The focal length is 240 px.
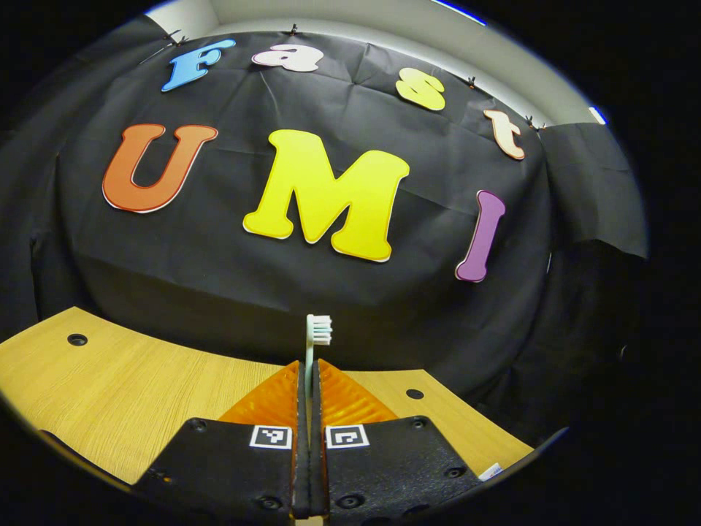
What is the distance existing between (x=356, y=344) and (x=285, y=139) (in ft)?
1.89

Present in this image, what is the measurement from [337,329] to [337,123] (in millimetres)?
556

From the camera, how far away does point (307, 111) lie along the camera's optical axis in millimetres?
442

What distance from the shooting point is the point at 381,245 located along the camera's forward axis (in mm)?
523

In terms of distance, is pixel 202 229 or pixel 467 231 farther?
pixel 467 231

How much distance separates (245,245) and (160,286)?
22.6cm

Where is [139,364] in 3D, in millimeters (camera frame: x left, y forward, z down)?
(387, 264, 222)

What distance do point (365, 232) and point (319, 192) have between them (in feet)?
0.46

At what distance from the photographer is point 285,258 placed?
0.47 metres

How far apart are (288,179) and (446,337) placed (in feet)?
2.09

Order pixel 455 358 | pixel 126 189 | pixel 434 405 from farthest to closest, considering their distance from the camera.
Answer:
pixel 455 358
pixel 434 405
pixel 126 189

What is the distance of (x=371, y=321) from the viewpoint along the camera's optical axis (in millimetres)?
552

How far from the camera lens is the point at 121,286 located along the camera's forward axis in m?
0.34

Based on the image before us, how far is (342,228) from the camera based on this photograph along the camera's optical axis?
0.49m

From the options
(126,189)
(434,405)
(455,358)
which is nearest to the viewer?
(126,189)

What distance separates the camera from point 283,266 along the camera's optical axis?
18.31 inches

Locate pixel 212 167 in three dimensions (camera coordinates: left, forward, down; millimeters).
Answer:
(285, 400, -239)

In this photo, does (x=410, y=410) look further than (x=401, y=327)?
No

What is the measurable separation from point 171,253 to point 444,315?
0.71 meters

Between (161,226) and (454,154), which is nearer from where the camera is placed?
(161,226)

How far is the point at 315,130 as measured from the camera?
450 millimetres

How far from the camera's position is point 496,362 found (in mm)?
684

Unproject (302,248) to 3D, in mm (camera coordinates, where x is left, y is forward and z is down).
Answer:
(98, 473, -35)
